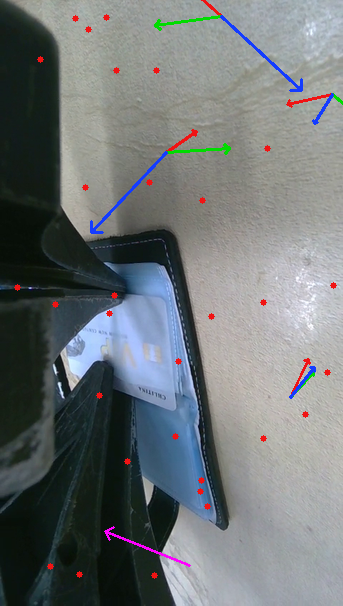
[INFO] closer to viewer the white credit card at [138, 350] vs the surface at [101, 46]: The surface at [101, 46].
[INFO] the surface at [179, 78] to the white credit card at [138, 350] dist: 10.8 cm.
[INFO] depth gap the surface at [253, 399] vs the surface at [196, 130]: 2.4 cm.
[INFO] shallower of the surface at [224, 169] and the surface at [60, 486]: The surface at [224, 169].
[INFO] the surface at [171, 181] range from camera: 11.0 cm.
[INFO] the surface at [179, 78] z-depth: 9.3 cm.
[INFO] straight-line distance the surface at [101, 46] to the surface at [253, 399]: 14.3 cm.
